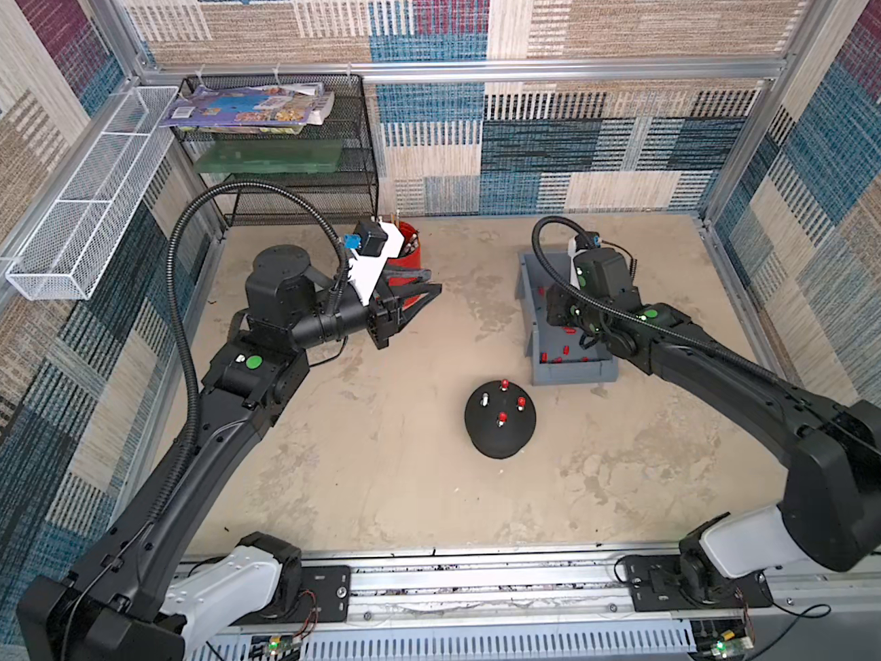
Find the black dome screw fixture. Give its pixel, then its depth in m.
(501, 416), 0.791 m
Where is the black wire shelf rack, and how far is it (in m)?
(313, 176), 1.177 m
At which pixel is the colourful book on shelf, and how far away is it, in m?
(277, 108), 0.836 m
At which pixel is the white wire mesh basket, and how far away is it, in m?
(64, 253), 0.718 m
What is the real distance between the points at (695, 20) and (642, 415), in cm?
70.6
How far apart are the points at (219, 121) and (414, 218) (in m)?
0.547
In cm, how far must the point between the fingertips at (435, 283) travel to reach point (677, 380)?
30.5
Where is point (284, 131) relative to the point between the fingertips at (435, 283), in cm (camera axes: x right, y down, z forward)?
-23.8, -23.3, 14.6
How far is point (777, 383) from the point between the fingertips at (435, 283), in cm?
38.2
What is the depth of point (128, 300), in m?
0.927
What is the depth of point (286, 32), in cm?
90.7
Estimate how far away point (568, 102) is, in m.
1.044
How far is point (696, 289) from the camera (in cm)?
110.9
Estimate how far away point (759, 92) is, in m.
1.025
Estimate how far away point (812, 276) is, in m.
0.938
